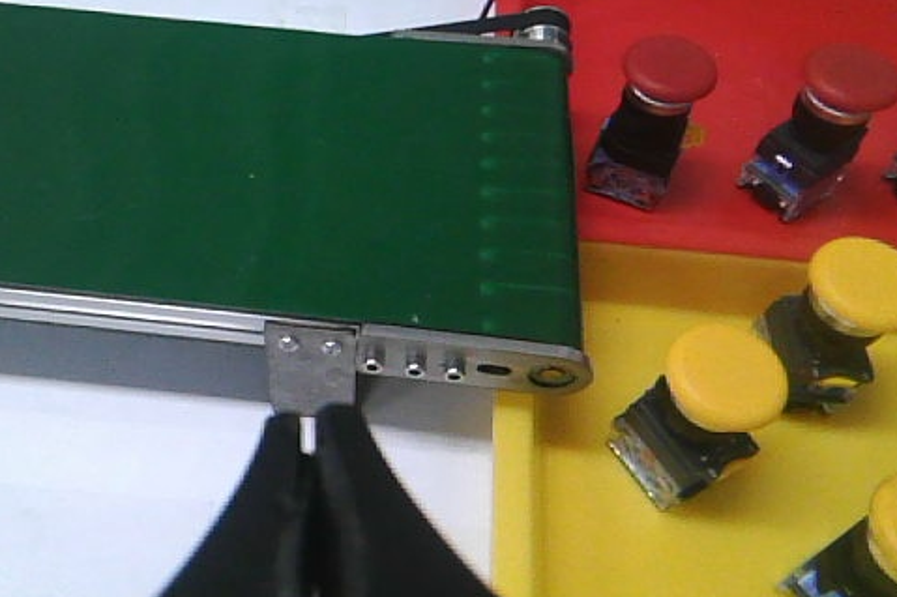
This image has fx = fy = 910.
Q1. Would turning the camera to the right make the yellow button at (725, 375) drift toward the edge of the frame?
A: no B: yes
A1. A

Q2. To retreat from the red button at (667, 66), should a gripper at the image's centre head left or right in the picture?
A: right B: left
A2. B

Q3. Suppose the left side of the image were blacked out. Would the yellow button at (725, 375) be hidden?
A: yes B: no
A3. B

